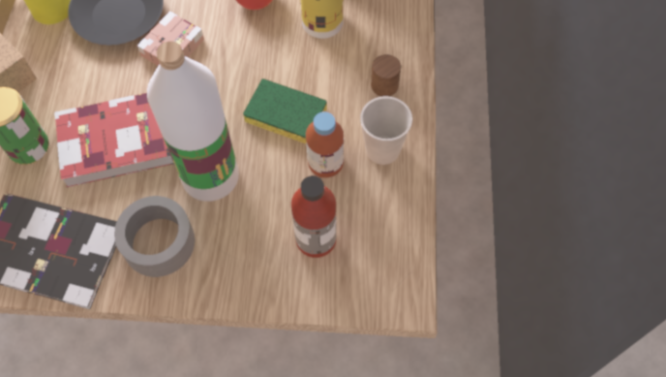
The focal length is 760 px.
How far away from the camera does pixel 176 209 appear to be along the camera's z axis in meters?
1.074

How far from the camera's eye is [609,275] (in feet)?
3.427

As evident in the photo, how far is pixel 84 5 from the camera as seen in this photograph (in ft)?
4.221

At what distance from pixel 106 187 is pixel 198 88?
0.316 m

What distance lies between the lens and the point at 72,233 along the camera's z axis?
109.8 centimetres

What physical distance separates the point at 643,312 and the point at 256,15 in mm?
761

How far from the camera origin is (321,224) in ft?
3.247

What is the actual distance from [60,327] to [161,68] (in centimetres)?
113.7

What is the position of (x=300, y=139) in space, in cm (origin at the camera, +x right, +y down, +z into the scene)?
(-5.0, -7.6, 116.6)

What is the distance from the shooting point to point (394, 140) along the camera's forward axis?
3.518ft

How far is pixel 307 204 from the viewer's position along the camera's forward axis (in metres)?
0.966

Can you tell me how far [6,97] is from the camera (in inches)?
42.24

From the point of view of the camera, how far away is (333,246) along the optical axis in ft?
3.577

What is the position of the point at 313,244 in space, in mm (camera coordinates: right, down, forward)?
(-27, 77, 1046)

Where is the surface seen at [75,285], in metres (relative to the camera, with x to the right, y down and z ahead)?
(-0.364, 0.136, 1.062)

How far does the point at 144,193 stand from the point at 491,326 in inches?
39.06
